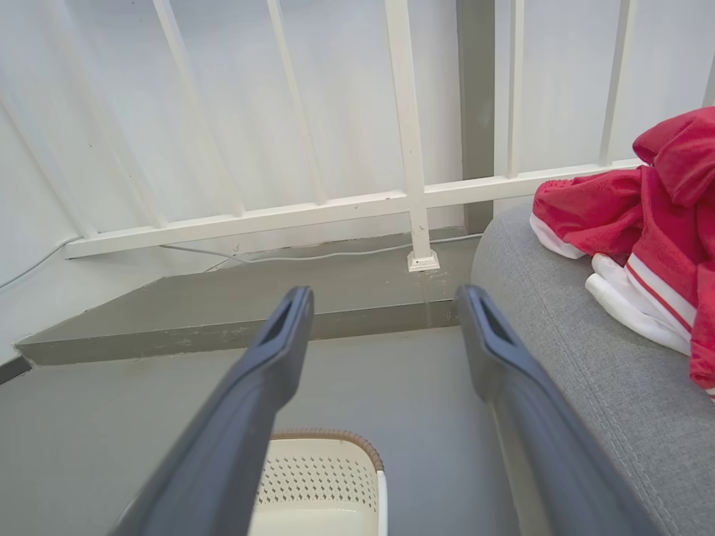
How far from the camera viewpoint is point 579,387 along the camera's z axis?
264 millimetres

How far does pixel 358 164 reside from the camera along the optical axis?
3.316ft

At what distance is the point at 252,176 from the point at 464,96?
0.609 metres

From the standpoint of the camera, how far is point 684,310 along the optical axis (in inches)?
9.15

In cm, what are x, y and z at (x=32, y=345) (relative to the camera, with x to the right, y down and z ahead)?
(-80.9, 19.4, 90.7)

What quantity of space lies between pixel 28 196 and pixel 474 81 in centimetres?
105.5

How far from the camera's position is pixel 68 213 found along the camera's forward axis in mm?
870

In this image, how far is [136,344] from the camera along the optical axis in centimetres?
87.6

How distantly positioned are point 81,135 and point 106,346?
504 mm

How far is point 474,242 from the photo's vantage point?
0.927 metres

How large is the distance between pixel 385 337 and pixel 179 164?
2.500 feet

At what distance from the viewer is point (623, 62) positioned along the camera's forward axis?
0.622 meters

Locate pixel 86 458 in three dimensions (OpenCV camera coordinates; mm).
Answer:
(-506, 356, 679)

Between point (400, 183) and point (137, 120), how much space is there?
2.390 feet

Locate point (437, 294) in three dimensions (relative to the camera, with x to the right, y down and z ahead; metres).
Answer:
(0.170, 0.057, 0.769)

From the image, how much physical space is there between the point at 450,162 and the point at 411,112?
355mm

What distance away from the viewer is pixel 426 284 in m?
0.810

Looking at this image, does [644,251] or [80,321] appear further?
[80,321]

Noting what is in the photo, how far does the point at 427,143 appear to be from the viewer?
0.985m

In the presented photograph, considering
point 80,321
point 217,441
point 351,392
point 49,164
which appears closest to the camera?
point 217,441

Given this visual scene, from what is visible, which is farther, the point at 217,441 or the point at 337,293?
the point at 337,293

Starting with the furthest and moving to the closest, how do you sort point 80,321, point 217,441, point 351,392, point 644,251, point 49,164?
1. point 80,321
2. point 49,164
3. point 351,392
4. point 644,251
5. point 217,441

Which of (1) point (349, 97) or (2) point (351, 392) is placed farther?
(1) point (349, 97)
